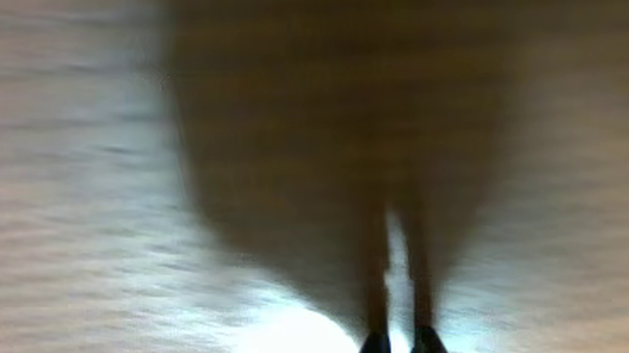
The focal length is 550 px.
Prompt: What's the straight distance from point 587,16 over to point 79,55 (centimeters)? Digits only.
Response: 6.7

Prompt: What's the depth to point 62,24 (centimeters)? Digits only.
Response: 7.4

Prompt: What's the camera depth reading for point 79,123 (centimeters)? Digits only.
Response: 8.1

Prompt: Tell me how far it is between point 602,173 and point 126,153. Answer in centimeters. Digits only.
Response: 7.0

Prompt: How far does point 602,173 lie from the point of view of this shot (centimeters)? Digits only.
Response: 7.8

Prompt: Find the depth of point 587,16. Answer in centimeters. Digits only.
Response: 6.8

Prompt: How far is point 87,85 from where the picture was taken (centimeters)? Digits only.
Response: 7.8

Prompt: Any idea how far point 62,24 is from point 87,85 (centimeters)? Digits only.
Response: 0.8

